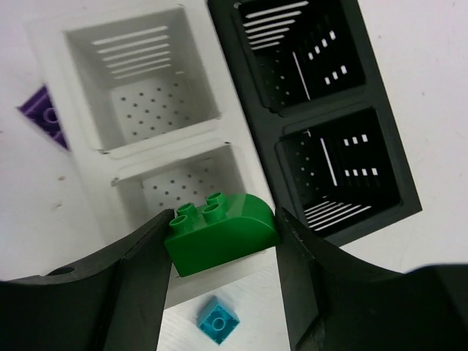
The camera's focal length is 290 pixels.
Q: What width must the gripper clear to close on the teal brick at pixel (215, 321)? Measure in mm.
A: 38 mm
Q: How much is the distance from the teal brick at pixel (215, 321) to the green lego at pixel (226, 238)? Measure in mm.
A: 213 mm
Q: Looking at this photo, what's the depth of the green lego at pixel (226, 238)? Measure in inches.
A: 4.8 in
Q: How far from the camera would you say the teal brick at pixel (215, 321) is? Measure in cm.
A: 29.5 cm
